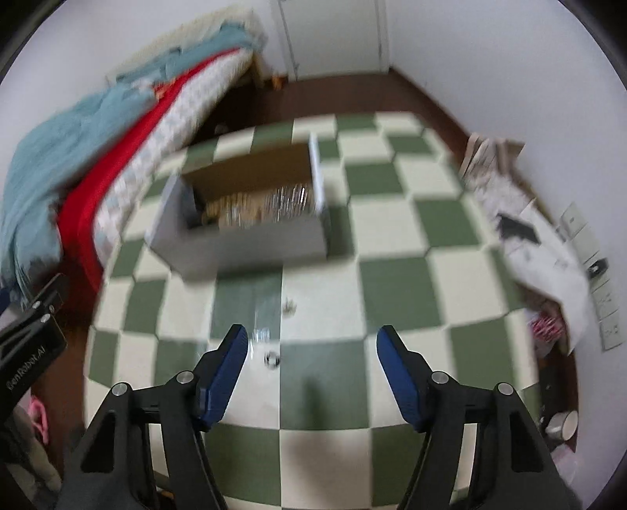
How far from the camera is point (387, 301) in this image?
21.0 centimetres

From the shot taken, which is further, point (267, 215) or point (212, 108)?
point (212, 108)

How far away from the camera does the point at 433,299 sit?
0.203 metres

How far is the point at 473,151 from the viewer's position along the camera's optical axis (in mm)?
532

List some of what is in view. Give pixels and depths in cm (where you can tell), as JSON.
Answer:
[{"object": "small ring", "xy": [272, 359]}, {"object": "cardboard box", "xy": [250, 239], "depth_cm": 20.7}]

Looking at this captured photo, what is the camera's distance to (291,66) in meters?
1.585

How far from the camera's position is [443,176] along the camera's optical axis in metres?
0.278

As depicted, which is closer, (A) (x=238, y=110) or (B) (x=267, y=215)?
(B) (x=267, y=215)

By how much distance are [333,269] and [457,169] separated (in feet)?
0.791

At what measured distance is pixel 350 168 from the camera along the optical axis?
30.4cm

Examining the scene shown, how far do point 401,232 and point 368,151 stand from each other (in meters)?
0.152

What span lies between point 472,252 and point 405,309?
10.5 centimetres

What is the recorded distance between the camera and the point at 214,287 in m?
0.245

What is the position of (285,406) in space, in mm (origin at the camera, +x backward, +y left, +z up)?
(-177, 22, -117)

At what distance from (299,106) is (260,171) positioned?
1430mm

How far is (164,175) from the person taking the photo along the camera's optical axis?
0.390 meters

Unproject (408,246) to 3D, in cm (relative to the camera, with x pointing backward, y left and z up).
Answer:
(-23.4, -9.9, 2.0)

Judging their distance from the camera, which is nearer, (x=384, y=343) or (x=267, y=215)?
(x=384, y=343)
